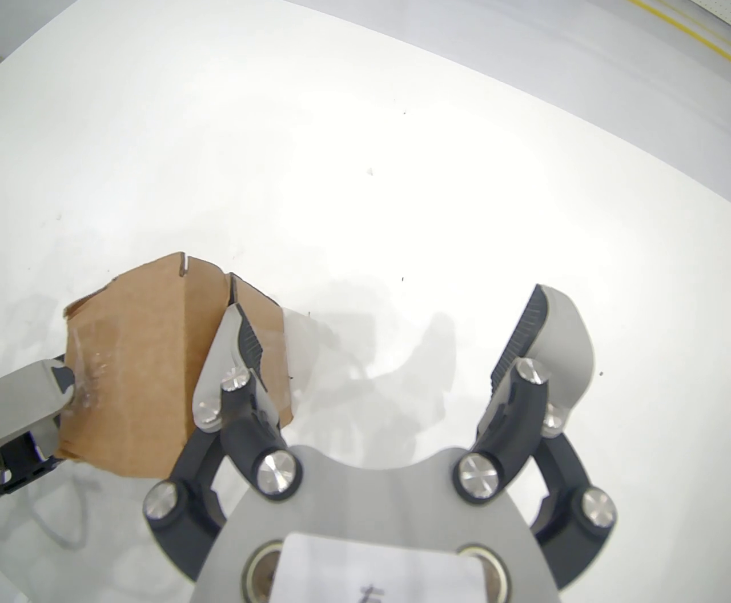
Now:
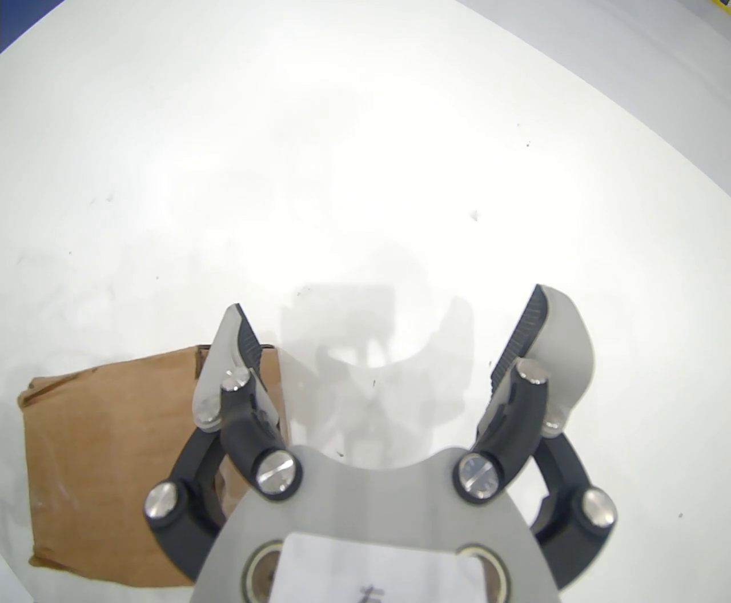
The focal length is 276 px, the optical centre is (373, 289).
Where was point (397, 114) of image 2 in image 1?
[295, 108]
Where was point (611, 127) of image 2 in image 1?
[470, 88]
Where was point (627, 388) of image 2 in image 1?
[519, 278]
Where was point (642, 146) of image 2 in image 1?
[498, 97]
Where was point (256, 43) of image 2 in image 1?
[169, 75]
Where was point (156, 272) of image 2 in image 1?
[107, 267]
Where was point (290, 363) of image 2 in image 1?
hidden
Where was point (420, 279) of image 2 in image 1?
[333, 227]
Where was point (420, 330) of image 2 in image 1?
[340, 266]
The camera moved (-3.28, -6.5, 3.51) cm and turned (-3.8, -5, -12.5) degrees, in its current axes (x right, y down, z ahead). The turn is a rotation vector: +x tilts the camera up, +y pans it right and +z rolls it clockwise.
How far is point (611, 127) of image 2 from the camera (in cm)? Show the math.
Match in image 1: (470, 88)
Lens distortion: too large to triangulate
Depth ≈ 23.3 cm
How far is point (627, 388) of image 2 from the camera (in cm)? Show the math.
Match in image 1: (519, 278)
Lens distortion: too large to triangulate
Depth ≈ 18.5 cm
